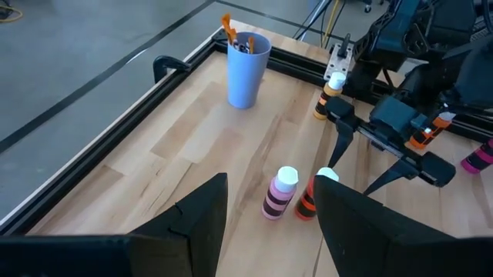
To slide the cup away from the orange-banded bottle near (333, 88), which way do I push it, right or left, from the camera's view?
left
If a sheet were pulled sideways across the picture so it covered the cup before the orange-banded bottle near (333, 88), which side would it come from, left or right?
left
